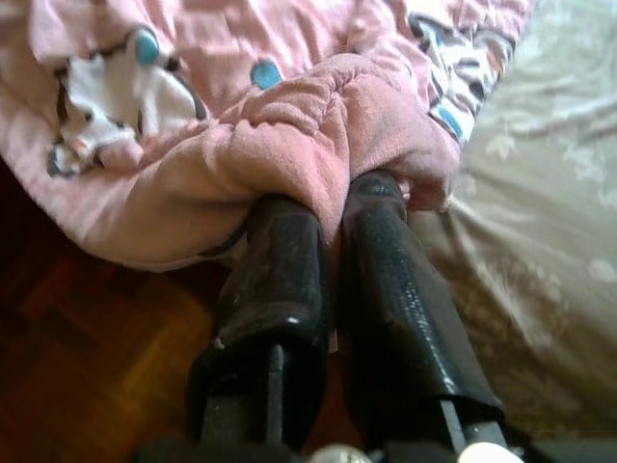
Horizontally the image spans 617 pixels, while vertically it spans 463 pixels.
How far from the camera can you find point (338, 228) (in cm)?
7.1

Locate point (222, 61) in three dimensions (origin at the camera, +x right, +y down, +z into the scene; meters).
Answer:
(-0.077, -0.155, 0.353)

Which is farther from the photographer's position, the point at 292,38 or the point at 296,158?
the point at 292,38

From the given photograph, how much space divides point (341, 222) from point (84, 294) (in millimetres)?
894

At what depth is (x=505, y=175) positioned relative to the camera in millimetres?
353

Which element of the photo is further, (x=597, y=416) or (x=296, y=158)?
(x=597, y=416)

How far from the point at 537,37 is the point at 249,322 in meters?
0.498

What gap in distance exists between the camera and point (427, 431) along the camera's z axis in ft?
0.220

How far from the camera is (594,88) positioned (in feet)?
1.299

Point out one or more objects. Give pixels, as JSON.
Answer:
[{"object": "pink blanket", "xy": [318, 146]}]

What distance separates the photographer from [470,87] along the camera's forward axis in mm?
391

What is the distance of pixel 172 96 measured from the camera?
34.4 cm

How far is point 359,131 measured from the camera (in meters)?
0.089

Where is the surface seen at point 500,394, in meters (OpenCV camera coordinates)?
(0.214, 0.181, 0.415)

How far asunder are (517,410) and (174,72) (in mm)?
502

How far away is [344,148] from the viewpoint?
84mm

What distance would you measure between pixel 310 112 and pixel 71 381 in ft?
2.909
